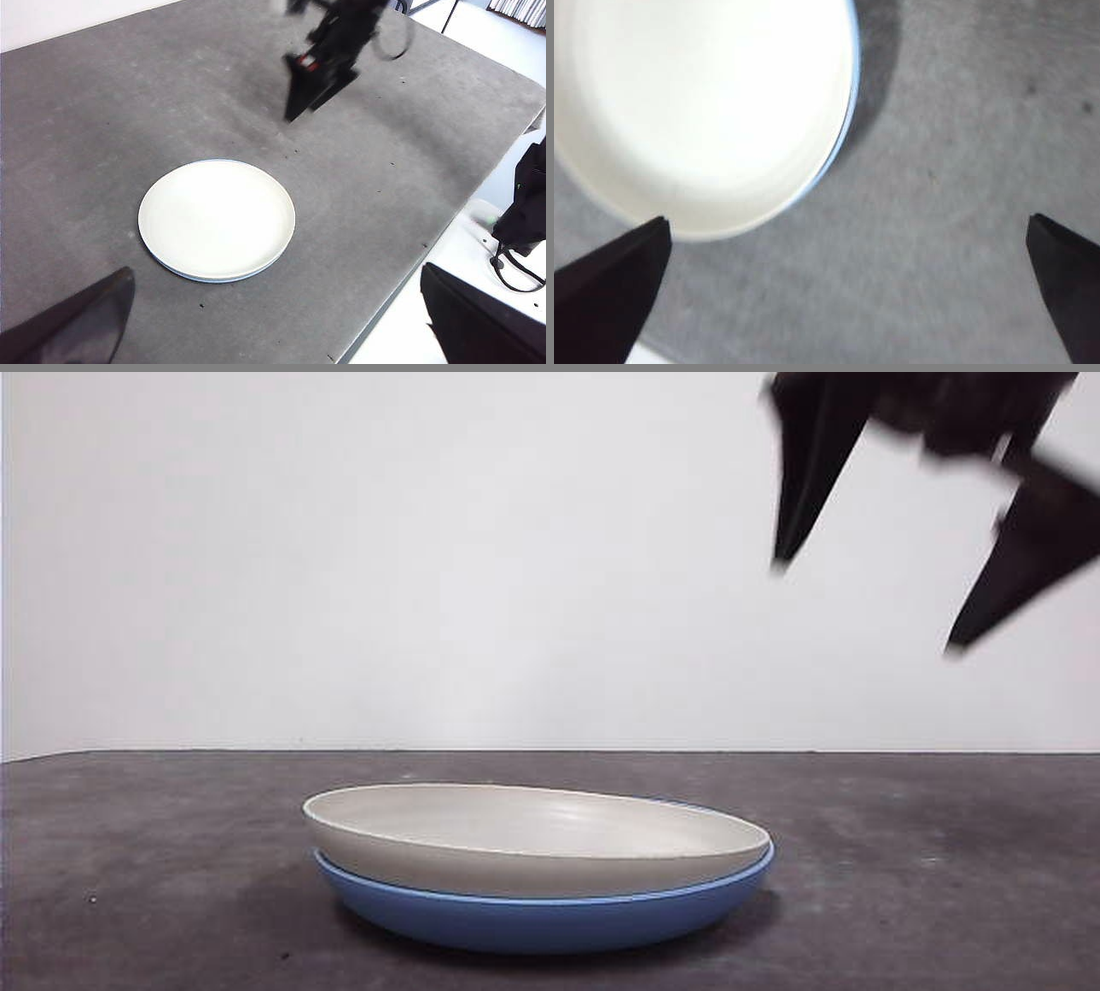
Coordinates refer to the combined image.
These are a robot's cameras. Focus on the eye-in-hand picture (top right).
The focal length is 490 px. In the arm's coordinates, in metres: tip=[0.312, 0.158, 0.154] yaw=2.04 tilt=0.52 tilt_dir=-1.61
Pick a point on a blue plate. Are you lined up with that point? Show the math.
Blue plate: at (851, 87)
Going straight down, the gripper lands at: (966, 145)
Offset right in the picture ≈ -0.054 m
Offset up in the picture ≈ 0.027 m
Picture right, in the arm's axes = (cos(yaw), sin(yaw)) = (cos(2.04), sin(2.04)) = (-0.452, 0.892)
Picture up, in the arm's axes = (-sin(yaw), cos(yaw)) = (-0.892, -0.452)
Move = offset right × picture right + offset up × picture up = -0.054 × (-0.452, 0.892) + 0.027 × (-0.892, -0.452) = (0.000, -0.060) m
New position = tip + move = (0.312, 0.158) + (0.000, -0.060) = (0.312, 0.098) m
Distance to move = √(0.000² + (-0.060)²) = 0.060 m
Lined up (within 0.02 m)? 0.060 ≥ 0.02, so no
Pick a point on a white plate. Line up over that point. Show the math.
White plate: at (690, 51)
Going straight down, the gripper lands at: (966, 145)
Offset right in the picture ≈ -0.159 m
Offset up in the picture ≈ 0.044 m
Picture right, in the arm's axes = (cos(yaw), sin(yaw)) = (cos(2.04), sin(2.04)) = (-0.452, 0.892)
Picture up, in the arm's axes = (-sin(yaw), cos(yaw)) = (-0.892, -0.452)
Move = offset right × picture right + offset up × picture up = -0.159 × (-0.452, 0.892) + 0.044 × (-0.892, -0.452) = (0.033, -0.162) m
New position = tip + move = (0.312, 0.158) + (0.033, -0.162) = (0.345, -0.004) m
Distance to move = √(0.033² + (-0.162)²) = 0.165 m
Lined up to begin with (within 0.02 m)? 0.165 ≥ 0.02, so no
